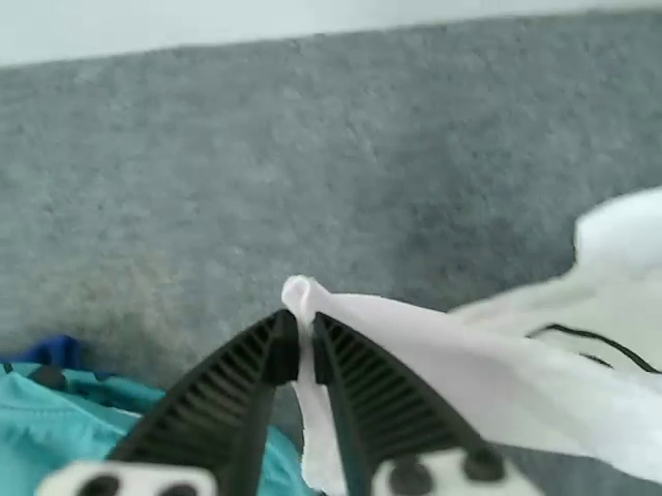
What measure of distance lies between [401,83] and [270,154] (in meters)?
0.112

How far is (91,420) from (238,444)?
192 mm

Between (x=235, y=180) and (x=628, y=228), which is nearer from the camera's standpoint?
(x=628, y=228)

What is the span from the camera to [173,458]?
7.9 centimetres

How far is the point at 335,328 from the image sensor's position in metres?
0.126

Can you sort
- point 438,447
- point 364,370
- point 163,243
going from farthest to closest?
point 163,243
point 364,370
point 438,447

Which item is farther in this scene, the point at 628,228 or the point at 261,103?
the point at 261,103

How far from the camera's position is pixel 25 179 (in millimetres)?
339

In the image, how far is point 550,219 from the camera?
0.318m

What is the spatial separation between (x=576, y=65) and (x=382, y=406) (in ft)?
1.154

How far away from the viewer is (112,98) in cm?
35.3

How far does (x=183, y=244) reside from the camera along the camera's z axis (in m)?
0.322

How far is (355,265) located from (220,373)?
0.707 ft

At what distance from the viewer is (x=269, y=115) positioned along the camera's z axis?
1.134 ft

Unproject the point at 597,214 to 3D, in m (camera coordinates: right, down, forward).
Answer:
(0.170, -0.022, 0.297)

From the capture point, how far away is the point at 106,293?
315 millimetres

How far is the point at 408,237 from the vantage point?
1.044 ft

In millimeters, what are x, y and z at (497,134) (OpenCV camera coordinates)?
(120, -82, 336)

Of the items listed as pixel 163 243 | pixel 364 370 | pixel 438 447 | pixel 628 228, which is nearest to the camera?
pixel 438 447

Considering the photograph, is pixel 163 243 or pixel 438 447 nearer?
pixel 438 447

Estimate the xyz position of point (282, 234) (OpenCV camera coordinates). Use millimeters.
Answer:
(-32, -11, 322)

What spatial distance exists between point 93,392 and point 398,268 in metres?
0.198

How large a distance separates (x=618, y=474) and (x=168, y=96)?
39.1 centimetres
